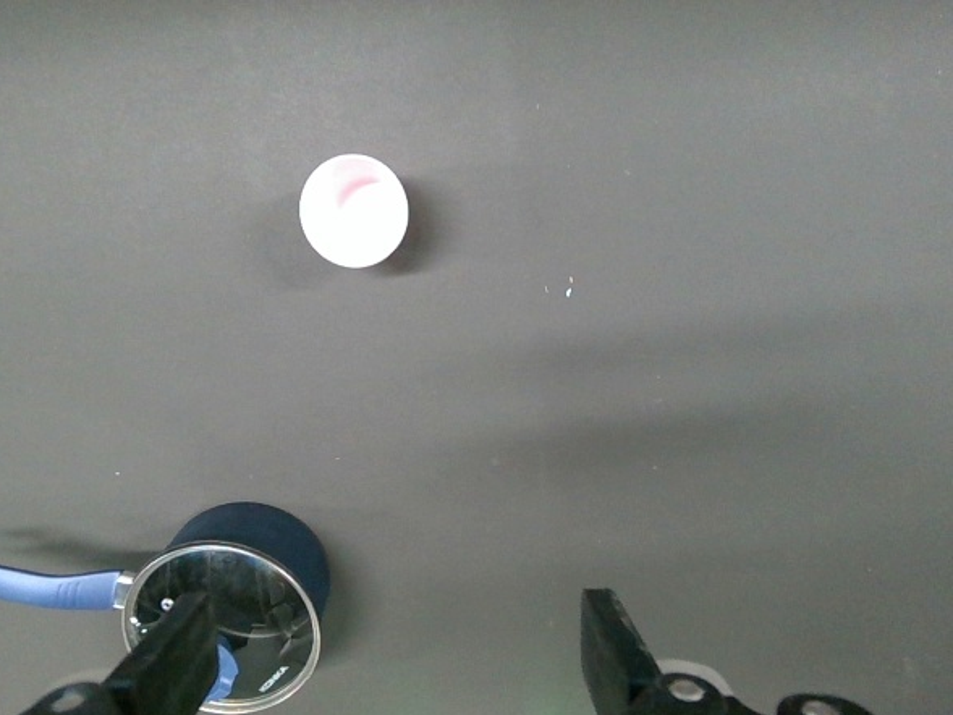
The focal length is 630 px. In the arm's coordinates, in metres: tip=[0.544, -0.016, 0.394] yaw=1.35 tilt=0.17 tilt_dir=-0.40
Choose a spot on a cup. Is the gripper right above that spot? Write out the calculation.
Cup: at (351, 211)
Going straight down, the gripper lands at: (442, 350)
Gap right in the image: about -0.067 m
Gap up in the image: about 0.117 m
Image right, in the arm's axes = (cos(yaw), sin(yaw)) = (cos(1.35), sin(1.35)) = (0.219, 0.976)
Image up, in the arm's axes = (-sin(yaw), cos(yaw)) = (-0.976, 0.219)
Move = gap right * image right + gap up * image up = -0.067 * (0.219, 0.976) + 0.117 * (-0.976, 0.219) = (-0.129, -0.040) m
New position = tip + move = (0.544, -0.016) + (-0.129, -0.040) = (0.415, -0.056) m
Length of the move = sqrt((-0.129)^2 + (-0.040)^2) = 0.135 m
Lined up (within 0.02 m)? 0.135 >= 0.02, so no
